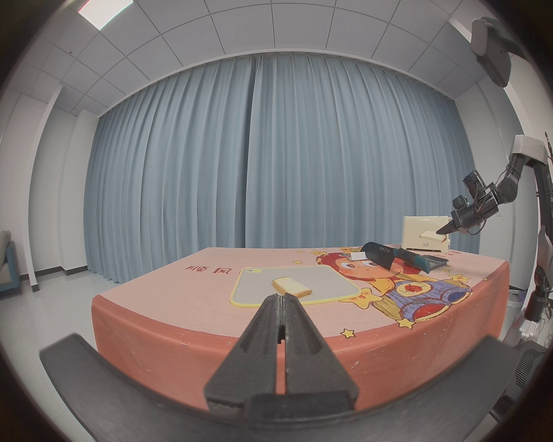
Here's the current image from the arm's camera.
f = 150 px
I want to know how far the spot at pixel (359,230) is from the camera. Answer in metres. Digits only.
1.198

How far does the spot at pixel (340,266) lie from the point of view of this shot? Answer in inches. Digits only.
17.2

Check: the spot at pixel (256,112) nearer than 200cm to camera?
Yes

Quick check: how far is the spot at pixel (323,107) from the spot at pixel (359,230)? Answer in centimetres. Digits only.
120.1

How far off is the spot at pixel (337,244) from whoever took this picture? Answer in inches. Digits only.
47.0

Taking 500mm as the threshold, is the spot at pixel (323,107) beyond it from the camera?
Yes

